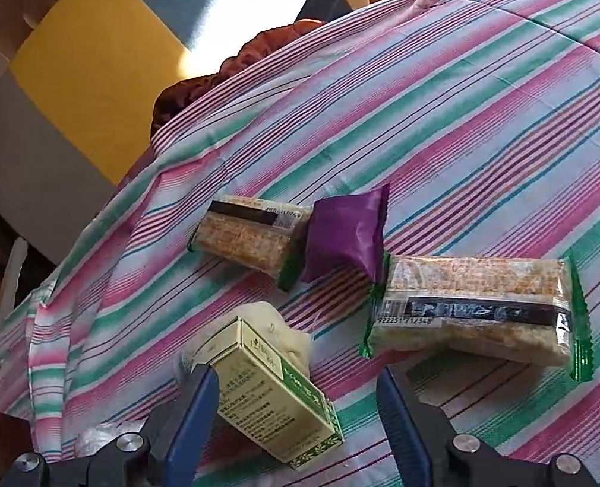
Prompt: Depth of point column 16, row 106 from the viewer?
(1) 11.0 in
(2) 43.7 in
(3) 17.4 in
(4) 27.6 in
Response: (4) 27.6 in

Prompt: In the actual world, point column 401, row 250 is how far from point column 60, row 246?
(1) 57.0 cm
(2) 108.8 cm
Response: (2) 108.8 cm

